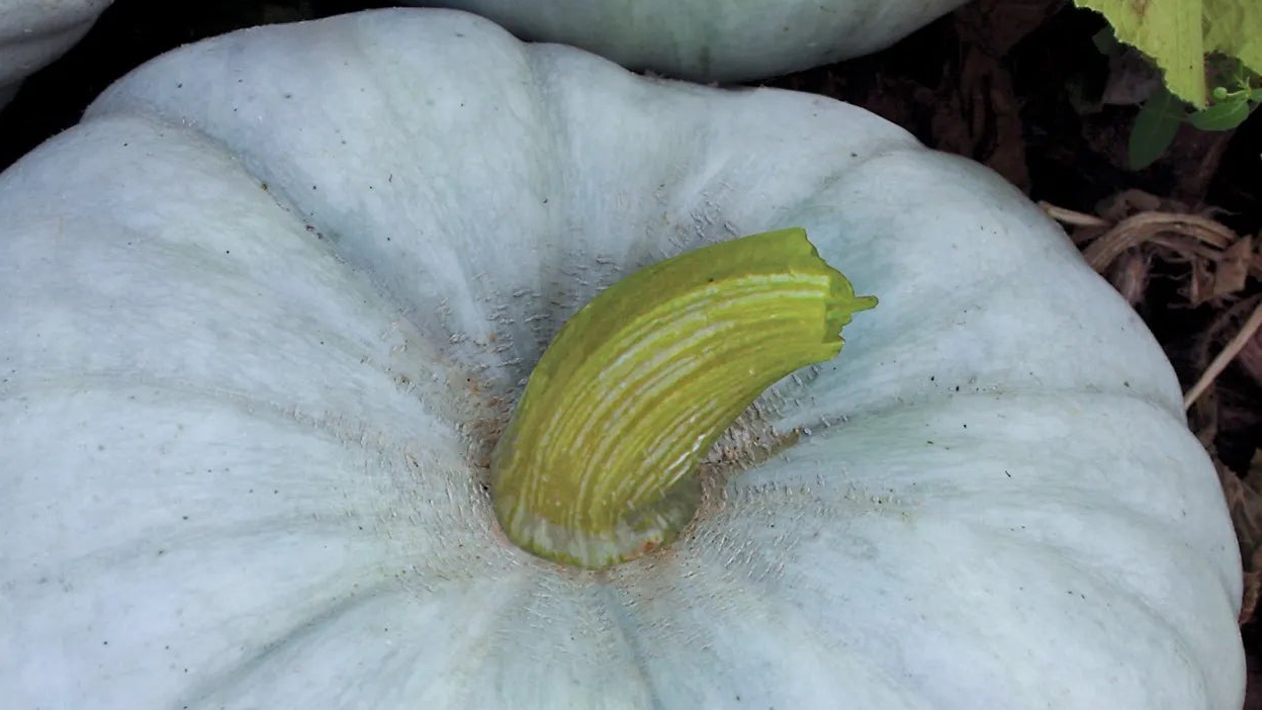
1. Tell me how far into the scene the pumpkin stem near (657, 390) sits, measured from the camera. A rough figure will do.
It's roughly 69 centimetres from the lens.
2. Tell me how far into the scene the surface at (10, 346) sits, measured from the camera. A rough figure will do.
It's roughly 71 centimetres from the lens.
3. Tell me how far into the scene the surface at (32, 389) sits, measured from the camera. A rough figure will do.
It's roughly 70 centimetres from the lens.
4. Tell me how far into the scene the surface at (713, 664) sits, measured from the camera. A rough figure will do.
It's roughly 68 centimetres from the lens.
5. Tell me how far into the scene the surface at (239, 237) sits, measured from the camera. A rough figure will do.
It's roughly 74 centimetres from the lens.
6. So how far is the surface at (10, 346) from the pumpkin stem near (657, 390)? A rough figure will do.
My estimate is 14 centimetres.
